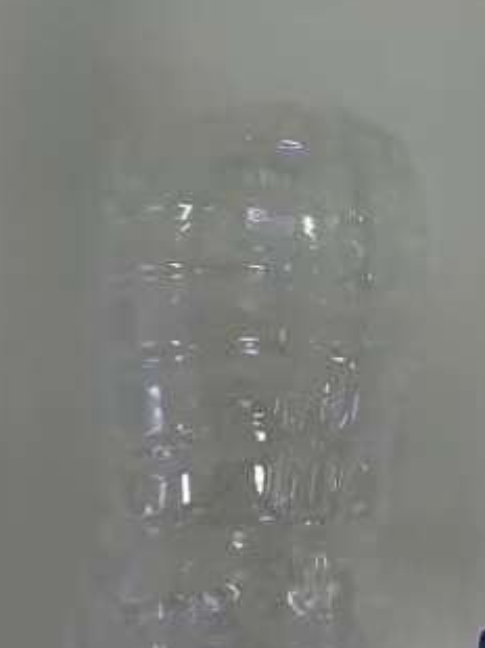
Prompt: What's the depth to the PET bottle at 241,594? Roughly is fine. Reply in plain English.
Response: It's about 18 centimeters away.

Prompt: From this vantage point, how far off is the spot at 289,26? Roughly is fine. Reply in plain English.
Response: Estimated at 21 centimeters.

Prompt: Compute the norm of the vector from the spot at 88,9 to the PET bottle at 241,594. Roughly is fine. Reply in plain English.
Response: Best guess: 15 centimeters.

